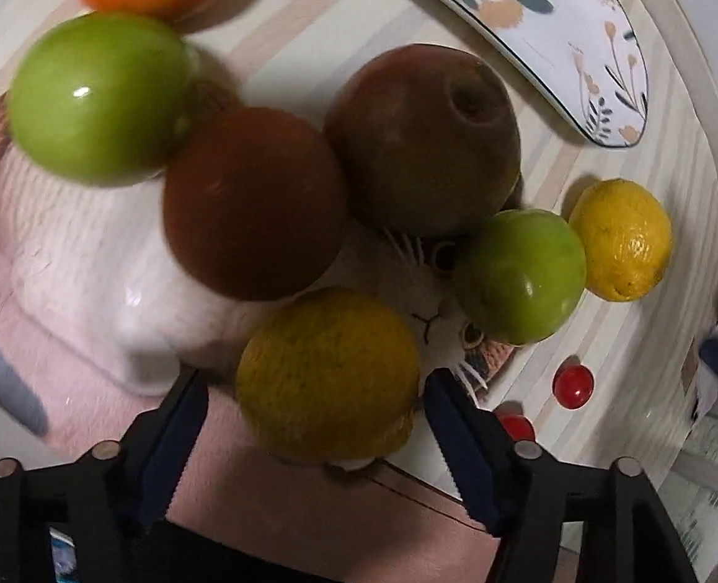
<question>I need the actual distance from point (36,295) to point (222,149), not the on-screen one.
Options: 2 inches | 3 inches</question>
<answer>3 inches</answer>
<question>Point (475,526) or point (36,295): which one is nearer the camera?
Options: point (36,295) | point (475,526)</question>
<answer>point (36,295)</answer>
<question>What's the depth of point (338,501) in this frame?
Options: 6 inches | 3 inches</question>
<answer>6 inches</answer>
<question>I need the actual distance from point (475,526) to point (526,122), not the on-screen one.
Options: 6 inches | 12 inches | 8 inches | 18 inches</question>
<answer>8 inches</answer>
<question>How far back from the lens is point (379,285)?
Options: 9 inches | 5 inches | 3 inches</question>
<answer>5 inches</answer>
